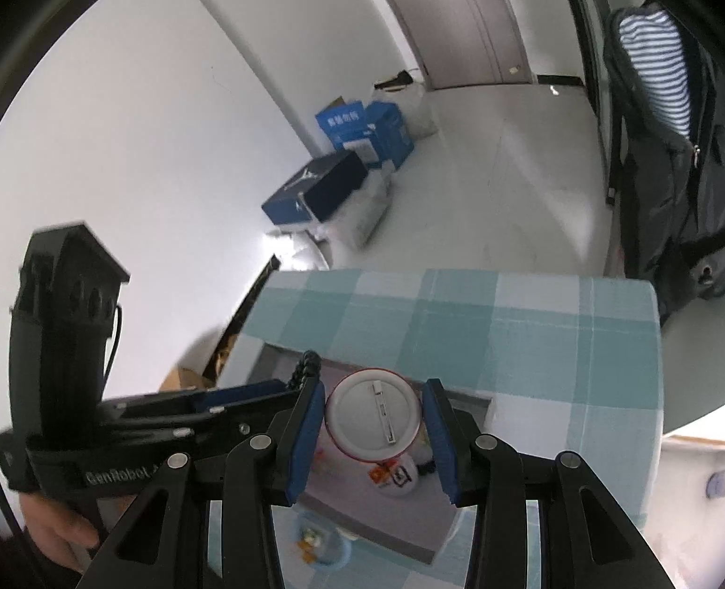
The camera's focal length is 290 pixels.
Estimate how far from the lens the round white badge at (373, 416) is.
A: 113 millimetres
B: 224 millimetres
A
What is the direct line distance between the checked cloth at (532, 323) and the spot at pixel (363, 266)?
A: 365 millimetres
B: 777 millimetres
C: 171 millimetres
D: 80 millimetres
B
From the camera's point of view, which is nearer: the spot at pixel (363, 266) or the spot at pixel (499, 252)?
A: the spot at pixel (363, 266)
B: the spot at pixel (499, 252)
B
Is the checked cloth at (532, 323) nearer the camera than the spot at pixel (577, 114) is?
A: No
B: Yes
B
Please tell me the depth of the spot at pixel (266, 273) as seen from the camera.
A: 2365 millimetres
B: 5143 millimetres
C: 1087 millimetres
C
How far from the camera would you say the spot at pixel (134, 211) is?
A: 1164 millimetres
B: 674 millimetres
B
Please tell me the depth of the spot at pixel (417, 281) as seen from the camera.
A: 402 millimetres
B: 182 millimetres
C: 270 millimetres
C
